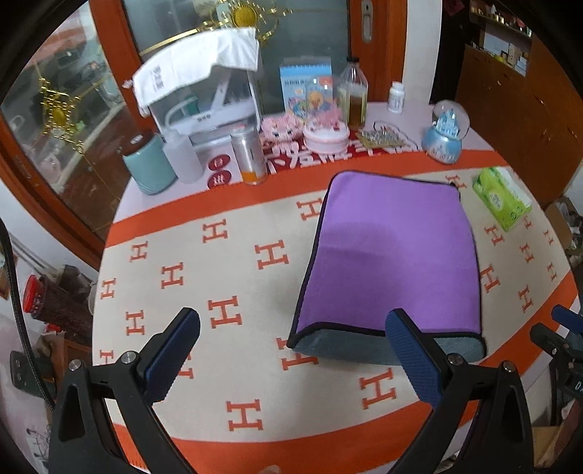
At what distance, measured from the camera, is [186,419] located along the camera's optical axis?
8.63 inches

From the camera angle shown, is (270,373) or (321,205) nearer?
(270,373)

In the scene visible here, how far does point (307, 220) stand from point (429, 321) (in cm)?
24.9

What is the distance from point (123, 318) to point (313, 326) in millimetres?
332

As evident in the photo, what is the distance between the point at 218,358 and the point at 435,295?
12.59 inches

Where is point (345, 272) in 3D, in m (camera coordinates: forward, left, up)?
(0.310, -0.078, -0.036)

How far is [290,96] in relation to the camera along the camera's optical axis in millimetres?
456

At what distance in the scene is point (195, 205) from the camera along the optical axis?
0.419 metres

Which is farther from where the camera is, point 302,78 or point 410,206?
point 302,78

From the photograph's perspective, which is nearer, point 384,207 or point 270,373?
point 270,373

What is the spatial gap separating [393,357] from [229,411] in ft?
0.724

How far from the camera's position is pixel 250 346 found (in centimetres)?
27.4

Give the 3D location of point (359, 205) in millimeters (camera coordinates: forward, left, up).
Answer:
(368, -120, 71)

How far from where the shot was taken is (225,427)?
0.214 metres

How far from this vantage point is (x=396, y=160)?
0.434 meters

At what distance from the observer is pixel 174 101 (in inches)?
15.26

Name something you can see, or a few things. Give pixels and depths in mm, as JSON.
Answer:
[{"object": "purple towel", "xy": [394, 252], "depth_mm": 318}, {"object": "teal canister", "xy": [149, 168], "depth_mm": 399}, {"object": "can", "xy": [250, 157], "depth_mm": 376}, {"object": "white appliance", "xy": [204, 95], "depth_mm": 398}]

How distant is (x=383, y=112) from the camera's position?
56.4 centimetres
